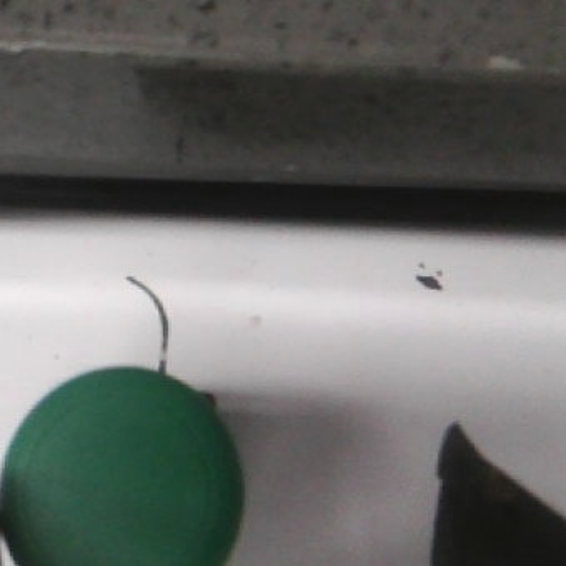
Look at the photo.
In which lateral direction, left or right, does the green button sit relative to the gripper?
The green button? left.

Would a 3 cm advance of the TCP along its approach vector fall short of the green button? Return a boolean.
false

